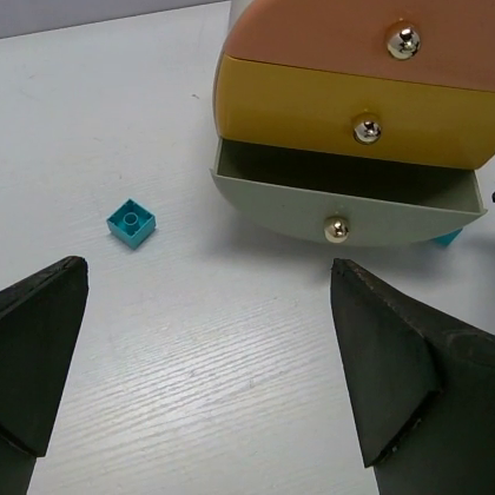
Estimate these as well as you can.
Operator: From the small teal brick at [131, 224], is the small shiny knob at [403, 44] down or up in the frame?
Robot: up
Operator: Which horizontal direction does the small shiny knob take toward the small teal brick at [131, 224] in this image, right or left?
Robot: left
Operator: depth check: moving the small shiny knob to the small teal brick at [131, 224], does it go closer to the camera or farther from it?
Robot: farther
